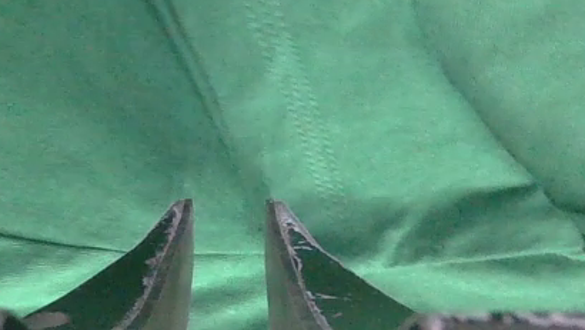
Am I, at my fingertips, closer than 0.04 m to the green cloth at (x=395, y=16)? Write 1 for yes and 0 for no.
0
